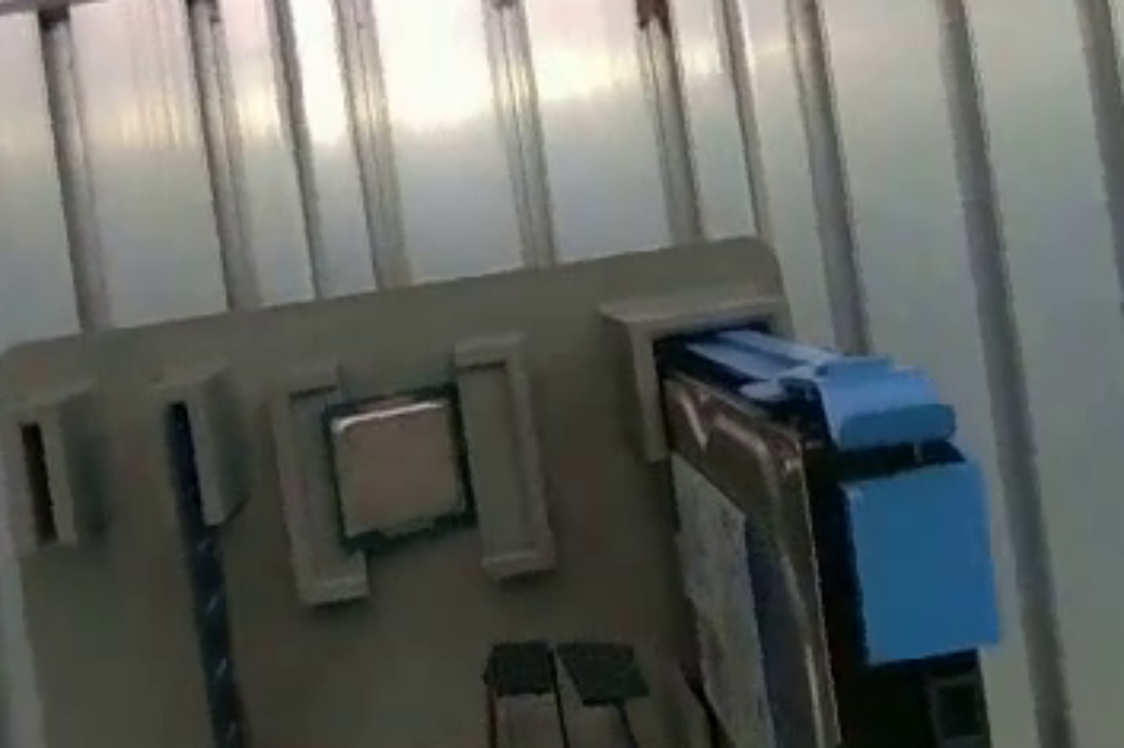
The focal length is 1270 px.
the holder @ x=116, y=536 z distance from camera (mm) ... 325
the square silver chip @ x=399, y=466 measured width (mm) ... 31
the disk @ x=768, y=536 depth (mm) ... 205
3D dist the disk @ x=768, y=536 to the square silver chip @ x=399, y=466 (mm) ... 132
